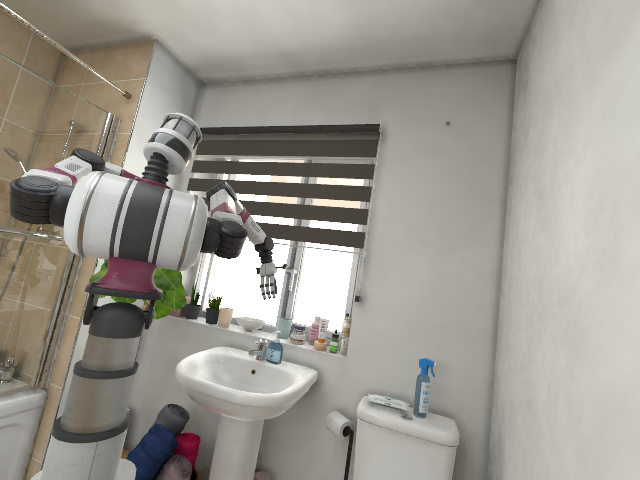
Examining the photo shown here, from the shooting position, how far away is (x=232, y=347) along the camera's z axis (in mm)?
1617

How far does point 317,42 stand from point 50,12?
1443mm

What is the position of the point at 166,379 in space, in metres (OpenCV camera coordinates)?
(-0.853, 0.775, 1.703)

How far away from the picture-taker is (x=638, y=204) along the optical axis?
49.3 centimetres

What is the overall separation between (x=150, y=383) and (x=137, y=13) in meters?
1.961

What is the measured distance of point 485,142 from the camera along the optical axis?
1423 millimetres

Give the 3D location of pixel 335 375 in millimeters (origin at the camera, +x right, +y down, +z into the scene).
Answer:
(72, 632, 1430)

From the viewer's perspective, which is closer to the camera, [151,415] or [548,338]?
[548,338]

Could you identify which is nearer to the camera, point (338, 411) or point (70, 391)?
point (70, 391)

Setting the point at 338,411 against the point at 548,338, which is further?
the point at 338,411

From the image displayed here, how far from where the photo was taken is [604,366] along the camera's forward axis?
1.755 feet

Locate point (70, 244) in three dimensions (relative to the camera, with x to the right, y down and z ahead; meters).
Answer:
(-0.611, 0.011, 0.750)

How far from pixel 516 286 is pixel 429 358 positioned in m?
0.478

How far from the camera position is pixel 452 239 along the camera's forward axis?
1387 mm

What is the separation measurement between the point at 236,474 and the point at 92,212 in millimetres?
1145

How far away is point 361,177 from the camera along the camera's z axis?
1.548 metres

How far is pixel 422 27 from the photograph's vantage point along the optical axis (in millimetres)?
1366

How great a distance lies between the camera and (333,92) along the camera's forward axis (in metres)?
1.725

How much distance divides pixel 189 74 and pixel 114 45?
1.369ft

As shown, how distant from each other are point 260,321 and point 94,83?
66.70 inches

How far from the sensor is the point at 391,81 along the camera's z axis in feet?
5.341

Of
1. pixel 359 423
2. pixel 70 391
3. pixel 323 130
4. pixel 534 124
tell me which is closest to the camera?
pixel 70 391

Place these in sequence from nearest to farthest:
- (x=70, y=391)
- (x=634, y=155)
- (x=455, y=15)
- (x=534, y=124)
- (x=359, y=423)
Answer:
1. (x=634, y=155)
2. (x=70, y=391)
3. (x=534, y=124)
4. (x=359, y=423)
5. (x=455, y=15)
